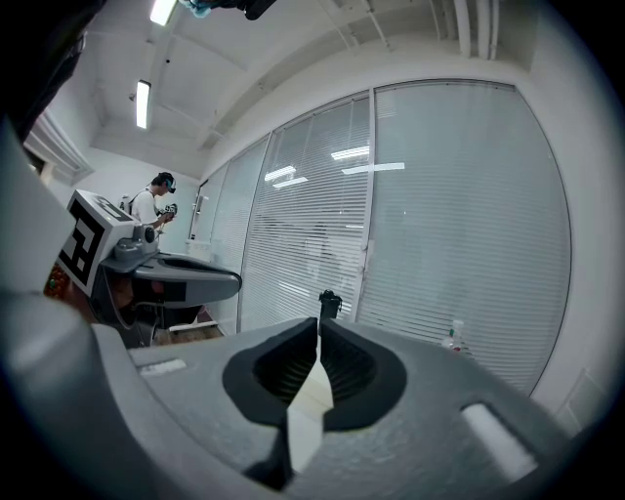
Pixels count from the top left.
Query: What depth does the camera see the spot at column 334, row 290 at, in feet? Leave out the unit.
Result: 2.5
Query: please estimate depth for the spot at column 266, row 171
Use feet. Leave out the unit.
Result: 4.3
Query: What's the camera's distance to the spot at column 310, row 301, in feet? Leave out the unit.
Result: 2.8
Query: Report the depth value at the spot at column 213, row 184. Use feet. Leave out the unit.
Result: 7.6
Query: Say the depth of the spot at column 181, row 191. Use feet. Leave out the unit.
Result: 8.8
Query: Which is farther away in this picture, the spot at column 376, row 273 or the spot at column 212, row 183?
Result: spot at column 212, row 183
